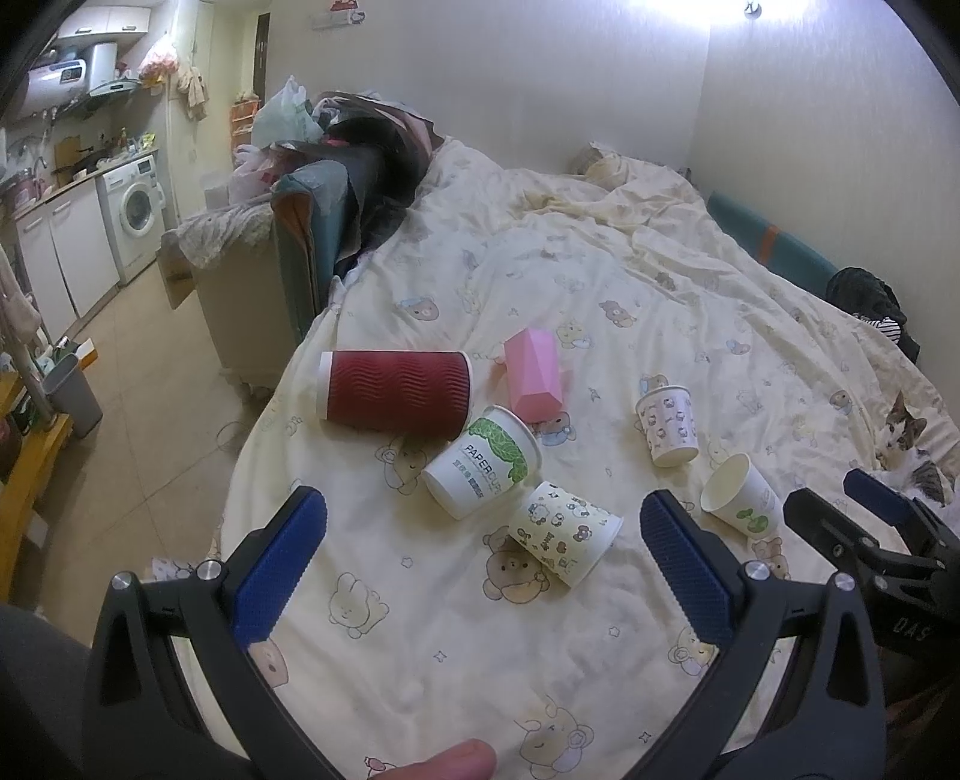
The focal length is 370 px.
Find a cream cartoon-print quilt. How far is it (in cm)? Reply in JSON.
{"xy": [421, 635], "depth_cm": 21.2}
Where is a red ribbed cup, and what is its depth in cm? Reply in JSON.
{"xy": [378, 391], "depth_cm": 29.2}
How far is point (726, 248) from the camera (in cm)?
90.3
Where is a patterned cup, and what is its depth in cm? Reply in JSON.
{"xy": [665, 413], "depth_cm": 35.7}
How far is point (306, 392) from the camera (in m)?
0.31
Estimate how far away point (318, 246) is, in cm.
48.0
